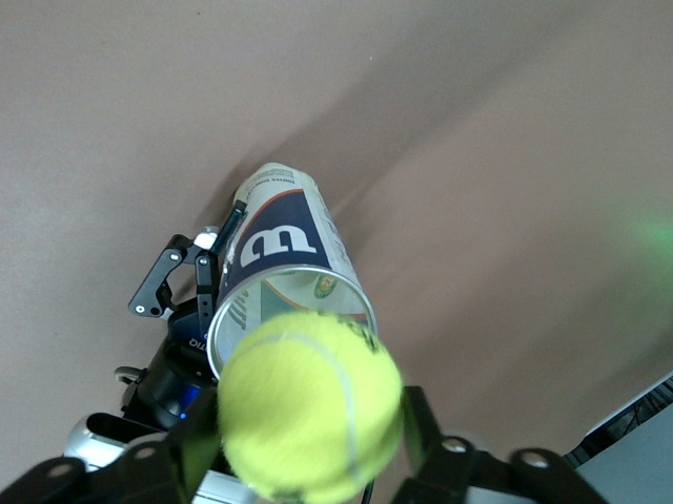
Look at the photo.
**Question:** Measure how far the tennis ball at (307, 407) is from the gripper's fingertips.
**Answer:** 1.4 in

